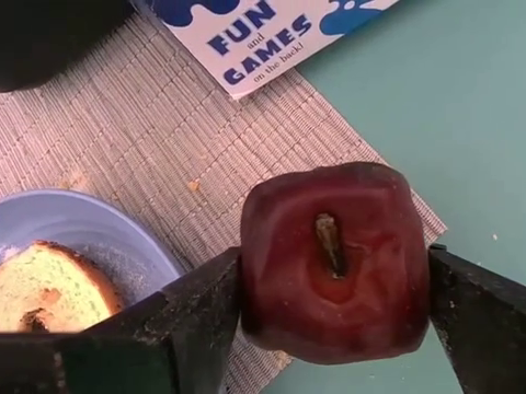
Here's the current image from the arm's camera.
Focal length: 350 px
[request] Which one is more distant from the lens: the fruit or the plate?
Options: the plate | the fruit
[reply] the plate
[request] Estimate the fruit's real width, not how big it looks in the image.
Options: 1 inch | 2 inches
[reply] 2 inches
